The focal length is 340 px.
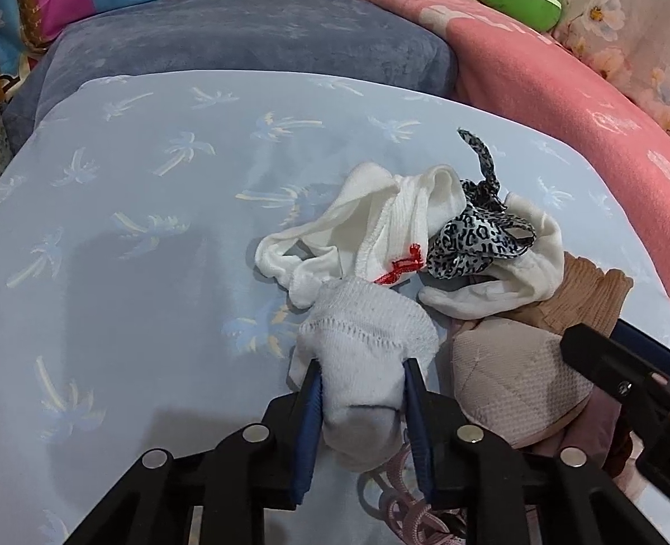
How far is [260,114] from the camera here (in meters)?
0.257

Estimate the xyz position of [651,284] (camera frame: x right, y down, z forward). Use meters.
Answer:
(0.329, 0.010, 0.245)

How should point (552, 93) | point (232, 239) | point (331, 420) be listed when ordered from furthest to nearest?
point (552, 93) → point (232, 239) → point (331, 420)

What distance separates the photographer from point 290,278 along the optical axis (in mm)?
160

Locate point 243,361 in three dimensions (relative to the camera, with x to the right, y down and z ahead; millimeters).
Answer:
(-42, 40, 149)

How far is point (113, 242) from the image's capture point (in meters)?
0.171

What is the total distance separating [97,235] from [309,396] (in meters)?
0.167

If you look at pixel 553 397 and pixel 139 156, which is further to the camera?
pixel 139 156

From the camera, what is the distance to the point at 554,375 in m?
0.120

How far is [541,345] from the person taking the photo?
12.8 centimetres

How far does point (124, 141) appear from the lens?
0.221m

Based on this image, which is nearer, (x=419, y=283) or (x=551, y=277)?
(x=551, y=277)

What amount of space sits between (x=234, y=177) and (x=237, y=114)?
0.081m

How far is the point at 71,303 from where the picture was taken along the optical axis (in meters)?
0.146

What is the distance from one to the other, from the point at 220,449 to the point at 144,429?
80 mm

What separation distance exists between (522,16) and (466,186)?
1085mm

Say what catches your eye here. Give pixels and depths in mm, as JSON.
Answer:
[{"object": "pink blanket", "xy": [636, 140], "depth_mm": 384}, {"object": "white sock", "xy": [370, 328], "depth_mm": 115}, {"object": "dark blue cushion", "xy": [246, 38], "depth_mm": 380}, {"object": "light blue cushion", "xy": [106, 280], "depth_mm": 157}, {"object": "leopard-print scrunchie", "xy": [481, 238], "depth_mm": 162}, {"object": "beige cloth", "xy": [515, 379], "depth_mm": 124}]

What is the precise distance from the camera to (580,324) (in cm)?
11.2
